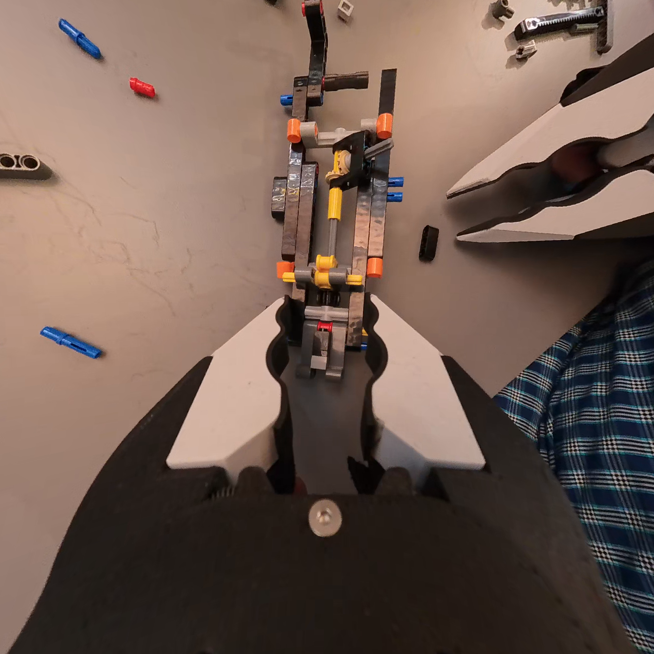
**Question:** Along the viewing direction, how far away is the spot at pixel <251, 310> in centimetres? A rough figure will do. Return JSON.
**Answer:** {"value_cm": 16}

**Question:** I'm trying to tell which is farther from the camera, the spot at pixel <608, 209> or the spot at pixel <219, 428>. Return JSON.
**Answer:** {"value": "spot at pixel <608, 209>"}

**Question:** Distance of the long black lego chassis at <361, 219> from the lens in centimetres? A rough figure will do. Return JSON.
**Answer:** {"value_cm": 15}

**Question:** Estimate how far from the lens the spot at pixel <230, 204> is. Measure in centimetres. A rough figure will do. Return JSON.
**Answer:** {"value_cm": 15}

